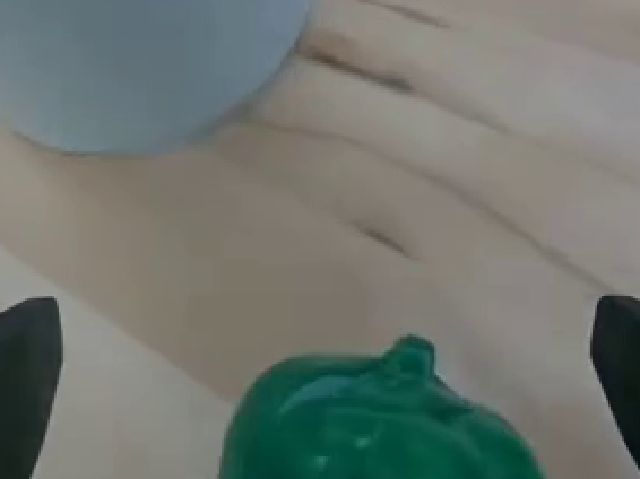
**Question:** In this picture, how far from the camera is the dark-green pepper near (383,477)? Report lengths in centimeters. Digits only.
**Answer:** 9.6

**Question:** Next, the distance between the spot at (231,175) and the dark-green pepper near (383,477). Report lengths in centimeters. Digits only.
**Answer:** 9.0

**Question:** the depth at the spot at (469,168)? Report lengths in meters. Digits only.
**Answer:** 0.162

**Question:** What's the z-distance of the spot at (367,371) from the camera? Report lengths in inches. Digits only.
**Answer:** 4.3

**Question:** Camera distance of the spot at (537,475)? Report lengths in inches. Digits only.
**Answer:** 4.0

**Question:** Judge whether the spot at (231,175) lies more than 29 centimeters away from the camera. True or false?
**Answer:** false

